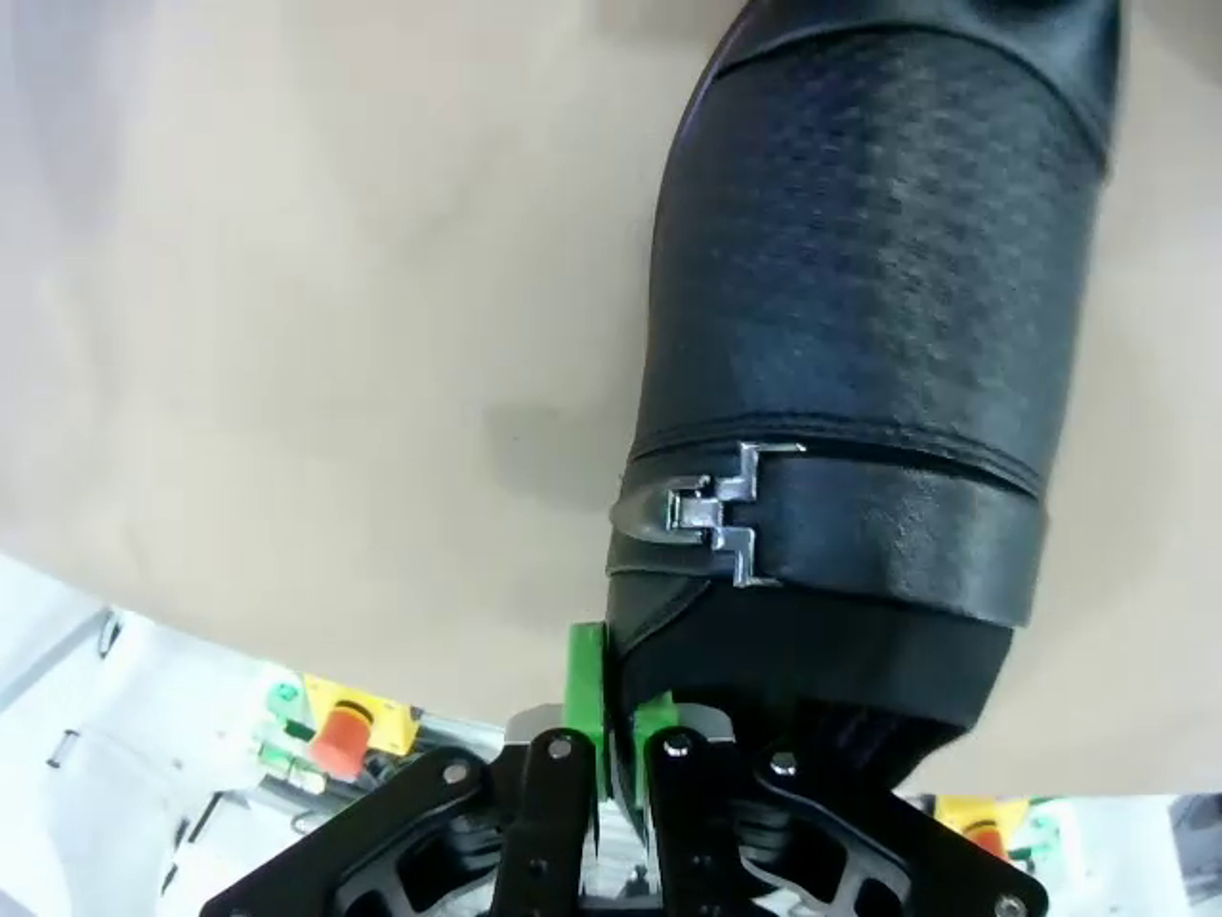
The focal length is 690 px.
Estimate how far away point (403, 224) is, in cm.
17.2
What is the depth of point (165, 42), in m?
0.144
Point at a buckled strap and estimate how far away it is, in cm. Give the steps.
Position in the image: (892, 533)
Edges: (819, 588), (836, 459)
Apparent span = √((836 - 819)² + (588 - 459)²) = 130 px
True span ≈ 2.1 cm
Distance = focal length × true span / apparent span = 690 × 2.1 / 130 = 11.1 cm
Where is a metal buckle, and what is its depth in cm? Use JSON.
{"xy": [680, 511], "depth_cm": 12.0}
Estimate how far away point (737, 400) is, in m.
0.119
